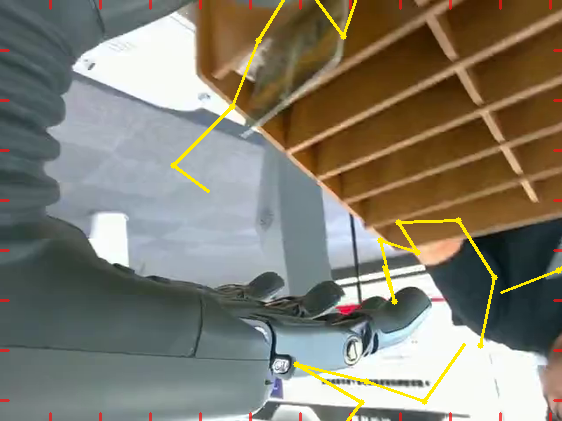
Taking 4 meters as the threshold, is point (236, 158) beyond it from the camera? No
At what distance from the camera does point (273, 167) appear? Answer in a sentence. From the look of it, point (273, 167) is 1.50 meters from the camera.
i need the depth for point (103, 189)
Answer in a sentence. Point (103, 189) has a depth from the camera of 2.50 meters.
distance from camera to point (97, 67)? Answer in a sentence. Point (97, 67) has a depth from the camera of 0.23 meters.
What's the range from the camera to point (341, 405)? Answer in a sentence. Relative to the camera, point (341, 405) sits at a depth of 5.25 meters.
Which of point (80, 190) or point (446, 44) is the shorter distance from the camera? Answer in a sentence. Comparing how far point (80, 190) and point (446, 44) are from the camera, the nearer is point (446, 44).
